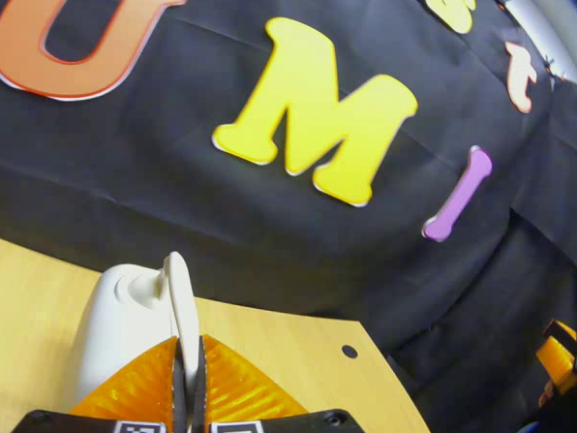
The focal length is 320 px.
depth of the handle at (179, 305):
12.4 cm.
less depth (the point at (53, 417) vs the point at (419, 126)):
The point at (53, 417).
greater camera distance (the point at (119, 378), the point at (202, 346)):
The point at (202, 346).
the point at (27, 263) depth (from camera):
41.2 cm.
